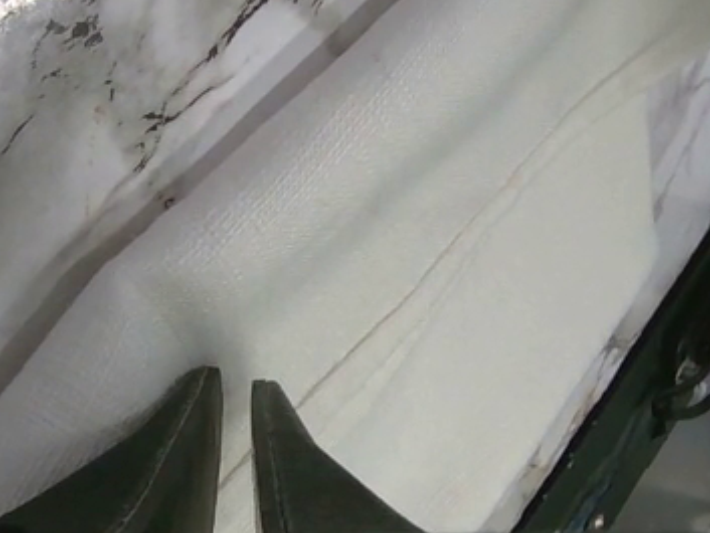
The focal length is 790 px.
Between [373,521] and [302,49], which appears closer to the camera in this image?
[373,521]

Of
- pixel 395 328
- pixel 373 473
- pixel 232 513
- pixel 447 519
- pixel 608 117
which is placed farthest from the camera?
pixel 447 519

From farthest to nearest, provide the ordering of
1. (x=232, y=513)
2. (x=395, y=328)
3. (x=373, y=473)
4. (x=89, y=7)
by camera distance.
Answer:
(x=373, y=473) > (x=395, y=328) > (x=232, y=513) > (x=89, y=7)

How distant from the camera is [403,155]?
6.35 inches

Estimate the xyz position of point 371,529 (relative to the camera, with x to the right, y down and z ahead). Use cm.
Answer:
(0.2, 2.6, 7.8)

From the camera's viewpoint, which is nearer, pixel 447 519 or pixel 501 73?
pixel 501 73

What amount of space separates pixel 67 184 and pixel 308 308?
2.38 inches

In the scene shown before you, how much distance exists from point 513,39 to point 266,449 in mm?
110

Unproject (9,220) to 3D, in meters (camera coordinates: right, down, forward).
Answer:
(-0.049, -0.007, 0.108)

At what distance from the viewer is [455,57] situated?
161mm

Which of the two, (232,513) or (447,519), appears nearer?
(232,513)

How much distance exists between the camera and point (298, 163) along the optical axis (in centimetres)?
14.0

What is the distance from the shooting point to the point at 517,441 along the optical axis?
0.28 meters

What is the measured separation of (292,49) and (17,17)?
55 mm

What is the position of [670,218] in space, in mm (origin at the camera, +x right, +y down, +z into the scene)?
(140, -21, 373)

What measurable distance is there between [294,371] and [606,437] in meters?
0.30

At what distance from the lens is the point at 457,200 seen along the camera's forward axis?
0.19 meters

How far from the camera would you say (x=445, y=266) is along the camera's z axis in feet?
0.65

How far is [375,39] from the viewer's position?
0.501ft

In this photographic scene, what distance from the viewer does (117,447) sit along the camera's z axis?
0.328 feet

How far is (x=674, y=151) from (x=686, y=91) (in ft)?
0.08

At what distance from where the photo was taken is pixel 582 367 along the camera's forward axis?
297mm

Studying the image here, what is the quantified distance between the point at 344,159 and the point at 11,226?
63mm
